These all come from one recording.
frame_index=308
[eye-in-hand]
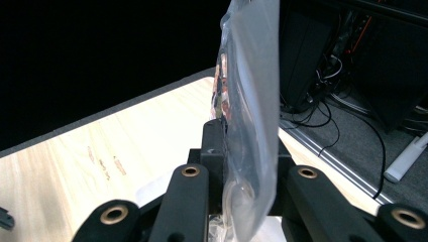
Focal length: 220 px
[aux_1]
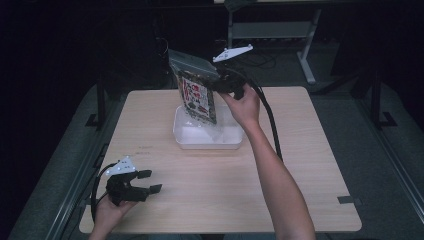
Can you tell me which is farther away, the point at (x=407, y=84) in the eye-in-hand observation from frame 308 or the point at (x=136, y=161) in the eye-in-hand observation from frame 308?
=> point at (x=407, y=84) in the eye-in-hand observation from frame 308
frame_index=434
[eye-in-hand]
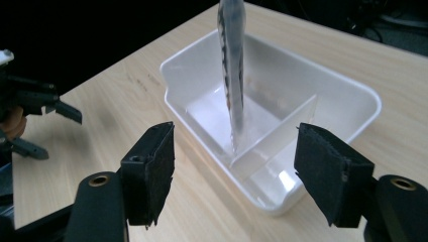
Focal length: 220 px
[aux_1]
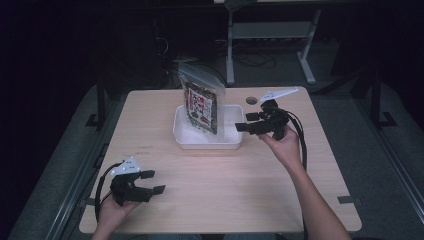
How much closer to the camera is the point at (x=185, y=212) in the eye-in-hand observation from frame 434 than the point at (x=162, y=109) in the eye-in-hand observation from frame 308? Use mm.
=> 243
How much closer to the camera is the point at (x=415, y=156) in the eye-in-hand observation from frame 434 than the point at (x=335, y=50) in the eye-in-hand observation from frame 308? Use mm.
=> 1207
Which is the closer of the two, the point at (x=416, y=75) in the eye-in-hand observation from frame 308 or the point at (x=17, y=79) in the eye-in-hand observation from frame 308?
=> point at (x=17, y=79) in the eye-in-hand observation from frame 308
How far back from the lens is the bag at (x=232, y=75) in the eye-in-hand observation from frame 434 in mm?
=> 173
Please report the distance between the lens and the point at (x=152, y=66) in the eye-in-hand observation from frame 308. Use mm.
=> 688
